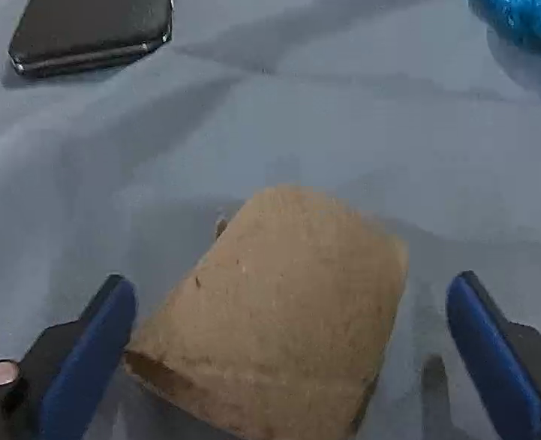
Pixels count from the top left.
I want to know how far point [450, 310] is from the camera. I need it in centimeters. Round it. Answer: Approx. 11 cm.
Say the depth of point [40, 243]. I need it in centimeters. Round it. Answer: Approx. 14 cm.
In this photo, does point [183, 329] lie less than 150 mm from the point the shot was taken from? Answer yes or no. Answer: Yes.
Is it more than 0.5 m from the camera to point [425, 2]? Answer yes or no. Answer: No.
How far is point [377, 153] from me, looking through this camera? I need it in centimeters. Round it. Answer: Approx. 17 cm.
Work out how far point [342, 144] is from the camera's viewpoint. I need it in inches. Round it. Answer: Approx. 7 in.
